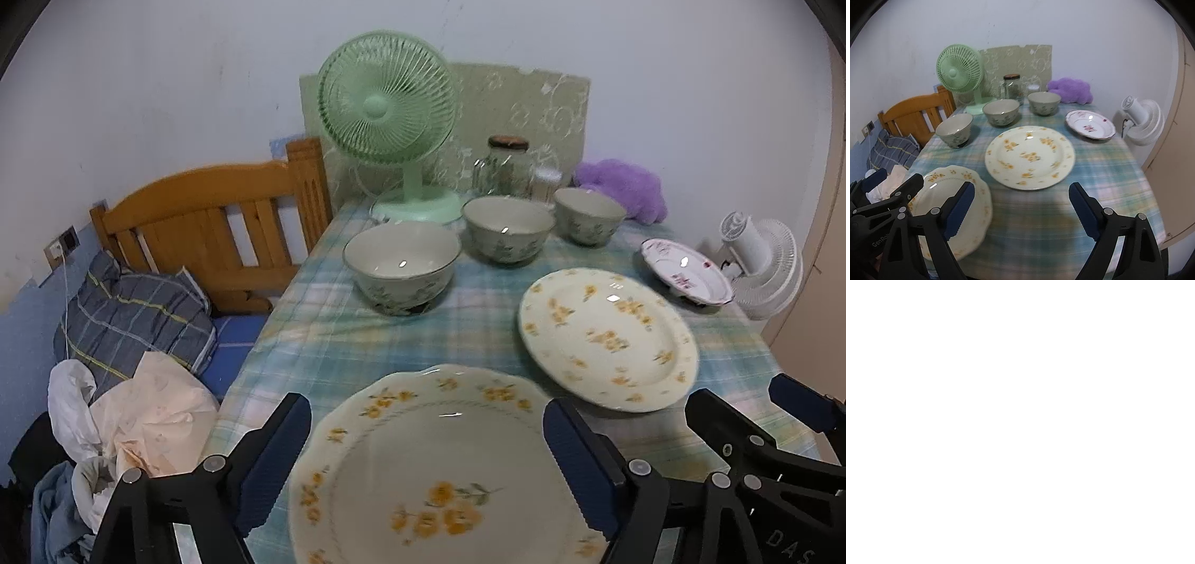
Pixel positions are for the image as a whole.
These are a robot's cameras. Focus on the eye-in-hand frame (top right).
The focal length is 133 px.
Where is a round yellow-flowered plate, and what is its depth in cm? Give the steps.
Pixel: (1029, 157)
Opposite edges: (984, 158), (1075, 158)
Apparent span = 1075 - 984 = 91 px
Actual span ≈ 20.6 cm
Depth = focal length · actual span / apparent span = 133 · 20.6 / 91 = 30.1 cm
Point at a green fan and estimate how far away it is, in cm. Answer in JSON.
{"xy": [959, 73], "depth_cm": 39.0}
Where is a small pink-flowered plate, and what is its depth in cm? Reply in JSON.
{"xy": [1090, 127], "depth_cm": 41.4}
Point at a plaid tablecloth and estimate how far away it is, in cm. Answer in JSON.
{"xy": [1097, 168], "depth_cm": 28.9}
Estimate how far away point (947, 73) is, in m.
0.388
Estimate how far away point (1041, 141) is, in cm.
35.8
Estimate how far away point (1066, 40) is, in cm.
45.1
